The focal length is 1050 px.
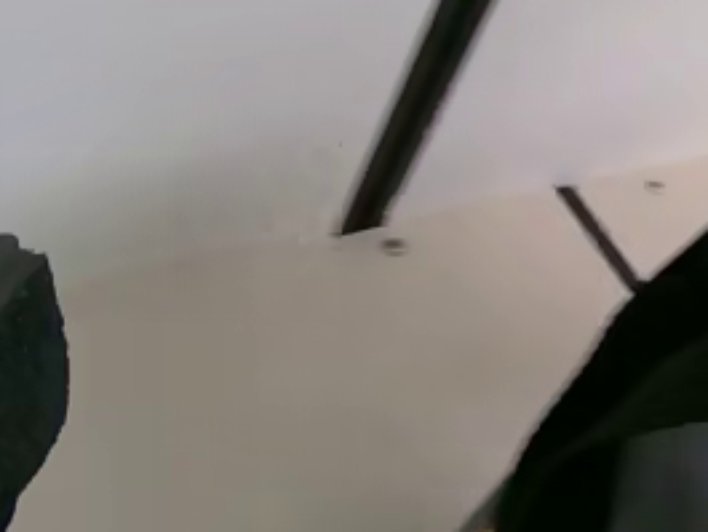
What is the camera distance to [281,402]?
0.611 meters

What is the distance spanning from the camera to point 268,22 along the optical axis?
50.6cm

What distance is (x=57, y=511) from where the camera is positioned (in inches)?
21.35

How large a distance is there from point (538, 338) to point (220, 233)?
0.218 meters

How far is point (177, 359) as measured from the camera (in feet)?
2.002

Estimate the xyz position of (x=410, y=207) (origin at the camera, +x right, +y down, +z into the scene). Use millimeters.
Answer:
(39, -40, 708)

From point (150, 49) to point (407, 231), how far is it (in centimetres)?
27.3

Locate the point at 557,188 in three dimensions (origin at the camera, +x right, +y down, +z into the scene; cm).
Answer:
(15.6, -5.9, 78.6)

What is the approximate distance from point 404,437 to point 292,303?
107 millimetres

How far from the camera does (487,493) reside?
613 mm

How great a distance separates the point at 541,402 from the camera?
26.02 inches

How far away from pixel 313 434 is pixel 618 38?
31.3 centimetres

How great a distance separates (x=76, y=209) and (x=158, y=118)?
6.9cm

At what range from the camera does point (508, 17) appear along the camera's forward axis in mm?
582

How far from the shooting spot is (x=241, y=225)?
0.641 m

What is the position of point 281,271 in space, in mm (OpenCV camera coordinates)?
(-43, 2, 667)

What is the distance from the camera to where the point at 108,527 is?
544 mm

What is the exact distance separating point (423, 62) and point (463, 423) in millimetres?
217
